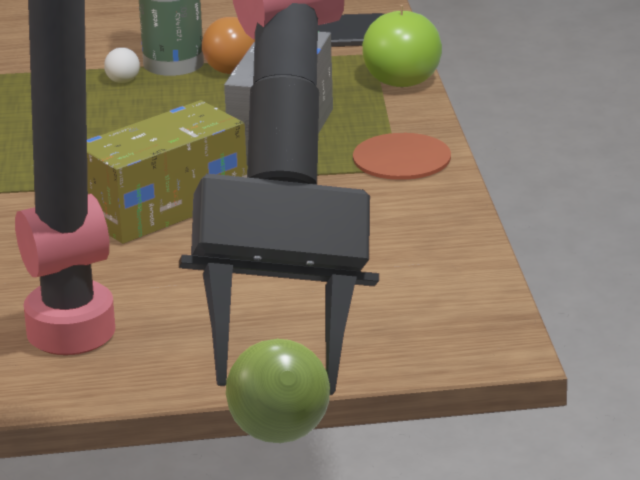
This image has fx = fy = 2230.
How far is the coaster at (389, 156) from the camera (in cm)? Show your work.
True size: about 8.9 cm
Edges: (353, 156), (450, 156)
Size in pixels = 450 - 353 = 97 px
Depth = focal length * true size / size in pixels = 2230 * 8.9 / 97 = 204.6 cm
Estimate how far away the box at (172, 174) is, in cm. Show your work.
True size: about 9.5 cm
Edges: (151, 117), (188, 218)
Size in pixels = sqrt((188 - 151)^2 + (218 - 117)^2) = 108 px
Depth = focal length * true size / size in pixels = 2230 * 9.5 / 108 = 196.2 cm
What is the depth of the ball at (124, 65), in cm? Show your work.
True size: about 3.4 cm
Edges: (104, 65), (139, 65)
Size in pixels = 139 - 104 = 35 px
Depth = focal length * true size / size in pixels = 2230 * 3.4 / 35 = 216.6 cm
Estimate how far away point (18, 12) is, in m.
2.397
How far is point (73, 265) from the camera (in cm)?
174.2
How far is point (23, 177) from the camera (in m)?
2.042
